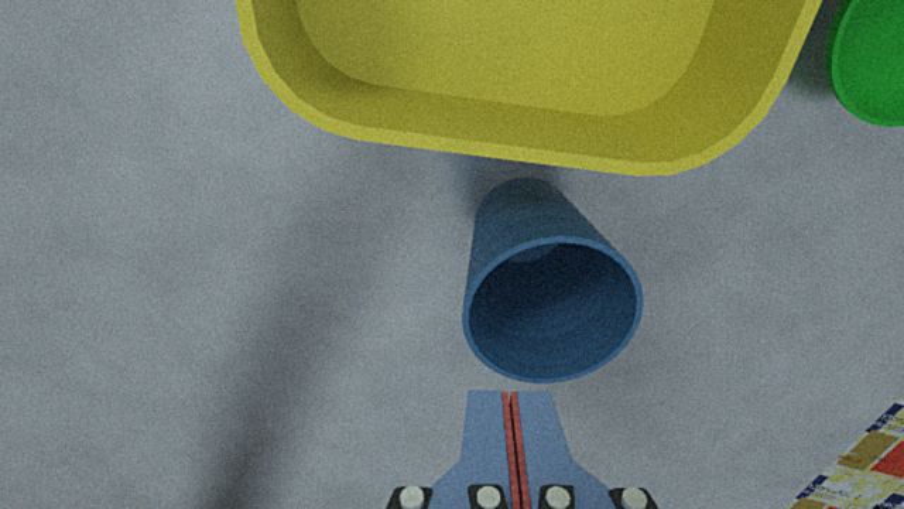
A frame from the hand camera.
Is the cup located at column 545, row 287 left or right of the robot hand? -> right
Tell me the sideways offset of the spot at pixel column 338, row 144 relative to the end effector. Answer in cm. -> 7.7 centimetres left
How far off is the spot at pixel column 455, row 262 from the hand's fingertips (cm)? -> roughly 20.8 centimetres
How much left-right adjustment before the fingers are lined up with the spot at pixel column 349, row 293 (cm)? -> 8.0 centimetres left
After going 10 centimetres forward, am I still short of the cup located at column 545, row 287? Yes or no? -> yes
